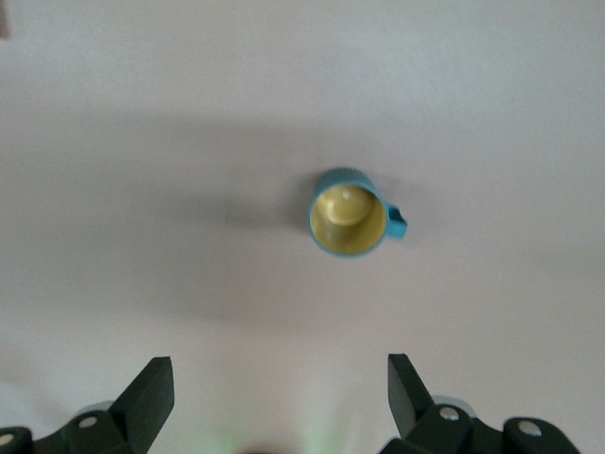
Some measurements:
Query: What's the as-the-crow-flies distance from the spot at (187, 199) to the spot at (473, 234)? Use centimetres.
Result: about 36.5 centimetres
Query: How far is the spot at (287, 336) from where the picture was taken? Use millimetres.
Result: about 533 millimetres
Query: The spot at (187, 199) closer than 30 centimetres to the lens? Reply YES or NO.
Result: NO
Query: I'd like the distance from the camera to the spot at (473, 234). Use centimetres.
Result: about 45.7 centimetres
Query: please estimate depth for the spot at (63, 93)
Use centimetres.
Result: about 43.7 centimetres
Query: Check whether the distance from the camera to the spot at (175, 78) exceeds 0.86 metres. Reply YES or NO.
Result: NO
